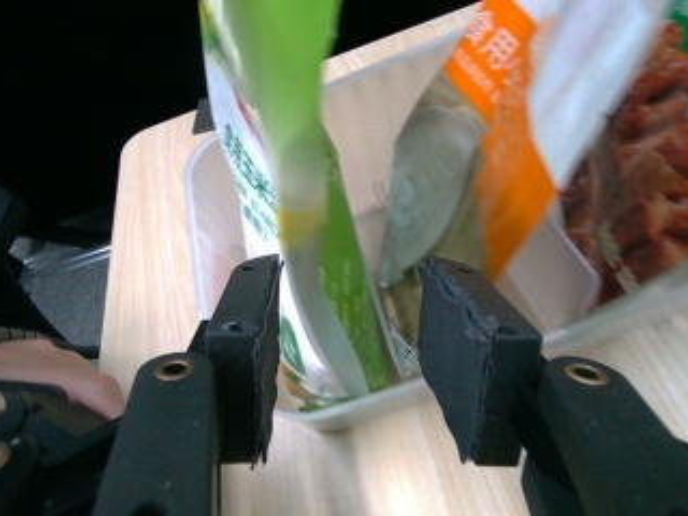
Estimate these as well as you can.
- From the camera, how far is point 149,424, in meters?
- 0.056 meters
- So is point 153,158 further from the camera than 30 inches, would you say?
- no
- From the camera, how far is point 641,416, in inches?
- 2.5 inches
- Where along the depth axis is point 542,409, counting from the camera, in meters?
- 0.071 meters
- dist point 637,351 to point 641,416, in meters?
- 0.192 meters
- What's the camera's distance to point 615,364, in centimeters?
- 22.6 centimeters
